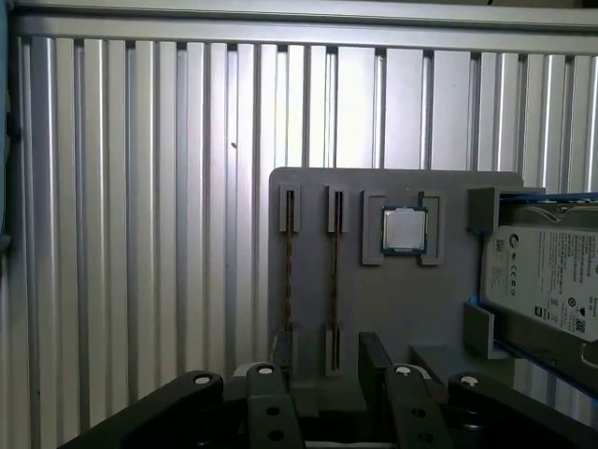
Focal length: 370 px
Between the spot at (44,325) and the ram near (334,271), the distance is 24.0 centimeters.
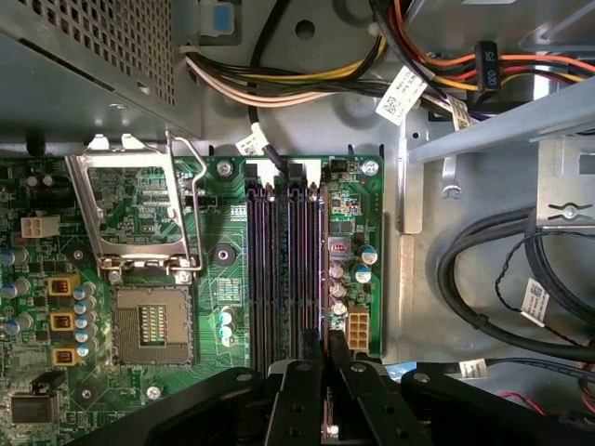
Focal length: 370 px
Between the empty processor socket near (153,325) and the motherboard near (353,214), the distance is 11.8 centimeters.
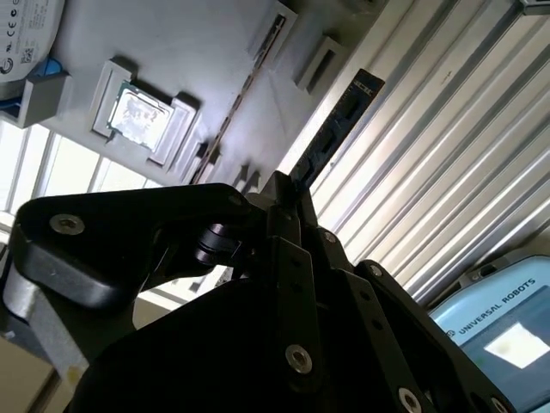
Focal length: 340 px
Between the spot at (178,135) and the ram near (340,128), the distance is 15.0 centimeters.
